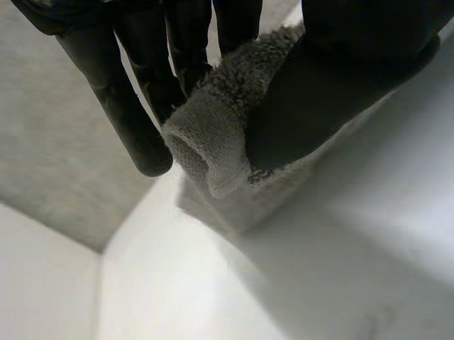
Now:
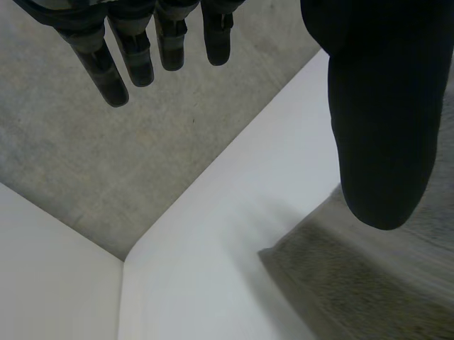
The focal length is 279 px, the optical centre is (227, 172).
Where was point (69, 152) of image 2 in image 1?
[33, 145]
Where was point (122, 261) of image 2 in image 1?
[99, 253]
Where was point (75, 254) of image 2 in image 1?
[48, 247]
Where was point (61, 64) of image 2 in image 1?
[16, 54]
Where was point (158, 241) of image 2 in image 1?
[134, 226]
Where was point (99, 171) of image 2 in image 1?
[68, 163]
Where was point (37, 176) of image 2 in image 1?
[1, 172]
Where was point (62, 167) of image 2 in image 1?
[28, 161]
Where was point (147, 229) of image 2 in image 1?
[123, 219]
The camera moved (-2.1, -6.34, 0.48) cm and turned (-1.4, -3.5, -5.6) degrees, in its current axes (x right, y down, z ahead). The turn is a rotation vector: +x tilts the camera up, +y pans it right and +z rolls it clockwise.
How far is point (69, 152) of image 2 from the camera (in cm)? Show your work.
Match in image 1: (33, 145)
Lens distortion: small
Without the rotation = (33, 145) rotated by (1.4, 3.5, 5.6) degrees = (60, 122)
Shift in y = 122 - 152 = -30 px
Pixels from centre = 122 - 172 = -50 px
Depth = (focal length * move down - pixels from centre * move ahead) / shift = (279 * (-6.34) - (-50) * 0.48) / (-30) = (-1768.86 - (-24)) / (-30) = -1744.86 / (-30) = 58.2 cm
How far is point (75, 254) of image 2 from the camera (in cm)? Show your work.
Match in image 1: (48, 247)
Lens distortion: small
Without the rotation = (48, 247) rotated by (1.4, 3.5, 5.6) degrees = (66, 221)
Shift in y = 221 - 254 = -33 px
Pixels from centre = 221 - 172 = 49 px
Depth = (focal length * move down - pixels from centre * move ahead) / shift = (279 * (-6.34) - 49 * 0.48) / (-33) = (-1768.86 - 23.52) / (-33) = -1792.38 / (-33) = 54.3 cm
